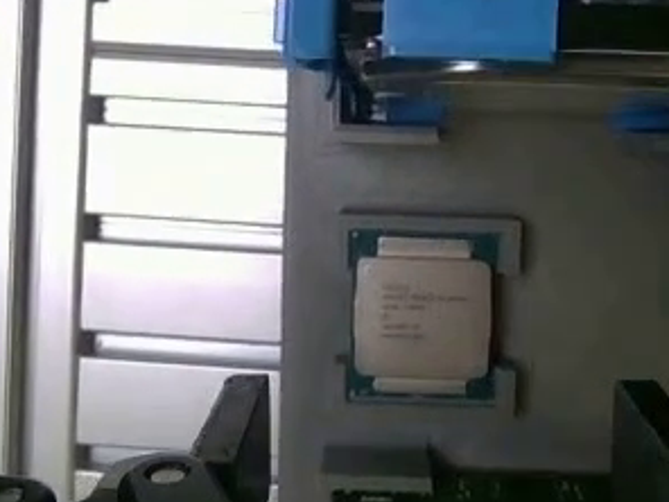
the spot at pixel (3, 30) camera distance - 29.1cm.
distance the spot at pixel (21, 26) to the spot at pixel (111, 286) - 9.2cm.
camera depth of the spot at pixel (141, 206) - 30.0cm.
the spot at pixel (527, 365) z distance from camera - 29.1cm.
camera range to the spot at pixel (21, 26) - 29.1cm.
viewer distance to the spot at pixel (288, 451) - 30.1cm.
